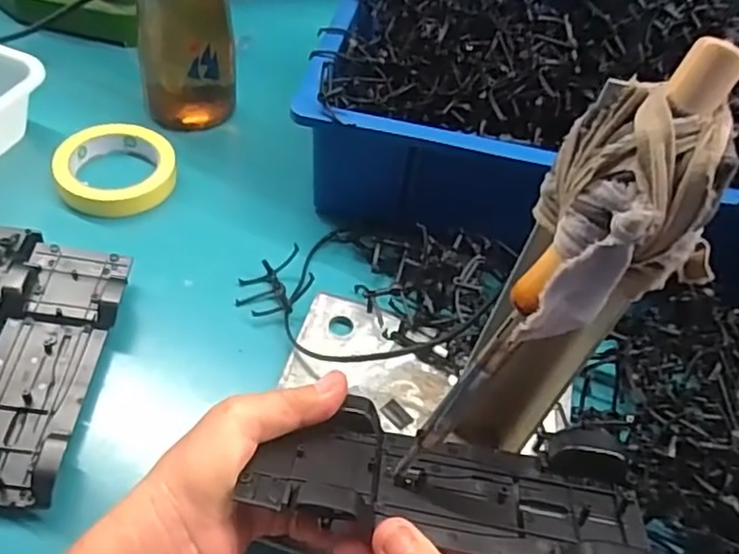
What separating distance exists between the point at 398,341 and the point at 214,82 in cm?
30.7

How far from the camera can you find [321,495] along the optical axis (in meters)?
0.287

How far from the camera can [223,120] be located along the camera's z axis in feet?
2.089

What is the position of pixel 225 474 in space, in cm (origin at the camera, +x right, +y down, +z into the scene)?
(-6.7, 9.3, 29.2)

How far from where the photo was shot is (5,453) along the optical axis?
359mm

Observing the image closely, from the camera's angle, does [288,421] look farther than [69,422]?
No

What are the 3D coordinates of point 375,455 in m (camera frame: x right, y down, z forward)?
(0.003, 0.092, 0.327)

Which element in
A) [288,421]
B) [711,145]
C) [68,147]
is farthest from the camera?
[68,147]

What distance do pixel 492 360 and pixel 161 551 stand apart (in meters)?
0.171

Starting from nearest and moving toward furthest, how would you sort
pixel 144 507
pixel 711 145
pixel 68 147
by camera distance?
pixel 711 145 → pixel 144 507 → pixel 68 147

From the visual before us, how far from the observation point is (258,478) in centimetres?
29.7

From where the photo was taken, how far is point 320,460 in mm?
315

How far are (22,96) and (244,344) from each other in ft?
1.030

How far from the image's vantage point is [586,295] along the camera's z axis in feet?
0.839

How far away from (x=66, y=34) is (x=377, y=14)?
356mm

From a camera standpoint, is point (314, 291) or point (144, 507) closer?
point (144, 507)

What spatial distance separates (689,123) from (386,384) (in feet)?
0.877

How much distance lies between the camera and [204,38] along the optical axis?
576 millimetres

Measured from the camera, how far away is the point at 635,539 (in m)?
0.310

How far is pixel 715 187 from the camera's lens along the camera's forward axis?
231 millimetres

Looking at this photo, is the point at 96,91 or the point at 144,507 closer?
the point at 144,507

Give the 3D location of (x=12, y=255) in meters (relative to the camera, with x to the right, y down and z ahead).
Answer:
(-0.260, -0.016, 0.449)

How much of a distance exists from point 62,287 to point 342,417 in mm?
238
